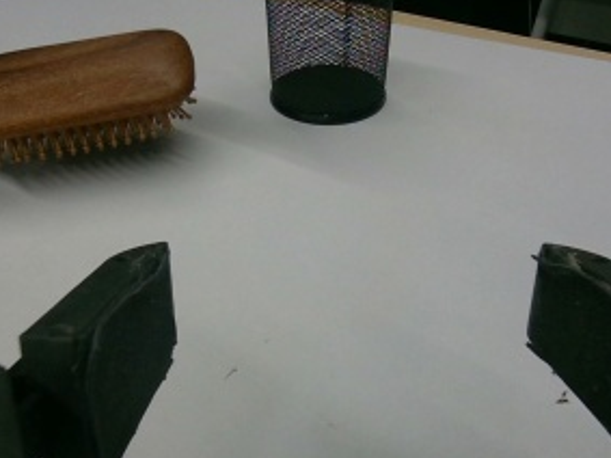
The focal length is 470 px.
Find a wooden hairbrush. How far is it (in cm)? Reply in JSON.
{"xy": [70, 98], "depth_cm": 24.4}
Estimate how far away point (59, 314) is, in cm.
6.7
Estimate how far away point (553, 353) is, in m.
0.09
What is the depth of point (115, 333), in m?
0.07
